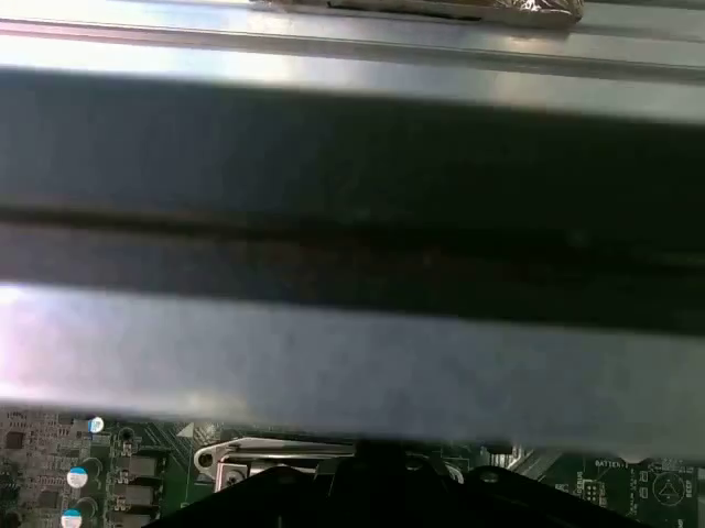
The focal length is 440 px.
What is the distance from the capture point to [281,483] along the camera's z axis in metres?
0.104

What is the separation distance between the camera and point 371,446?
126 millimetres

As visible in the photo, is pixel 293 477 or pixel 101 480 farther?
pixel 101 480

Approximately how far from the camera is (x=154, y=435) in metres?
0.169

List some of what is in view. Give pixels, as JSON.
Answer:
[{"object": "case wall", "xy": [353, 342]}]

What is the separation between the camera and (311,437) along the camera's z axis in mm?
169

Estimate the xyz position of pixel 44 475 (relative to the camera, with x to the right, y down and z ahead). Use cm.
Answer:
(-11.9, 8.0, 16.8)

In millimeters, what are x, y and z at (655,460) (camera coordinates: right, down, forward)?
(120, 75, 170)

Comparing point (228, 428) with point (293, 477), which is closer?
point (293, 477)

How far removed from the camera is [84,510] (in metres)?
0.165

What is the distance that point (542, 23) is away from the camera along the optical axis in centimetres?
20.7

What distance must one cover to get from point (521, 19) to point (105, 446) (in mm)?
261

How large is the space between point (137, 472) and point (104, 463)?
1.5cm

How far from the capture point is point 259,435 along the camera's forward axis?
6.67 inches

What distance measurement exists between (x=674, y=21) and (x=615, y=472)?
0.212 meters

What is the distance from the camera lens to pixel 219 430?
16.9cm

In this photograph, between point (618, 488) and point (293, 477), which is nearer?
point (293, 477)

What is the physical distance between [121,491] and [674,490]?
0.215 m
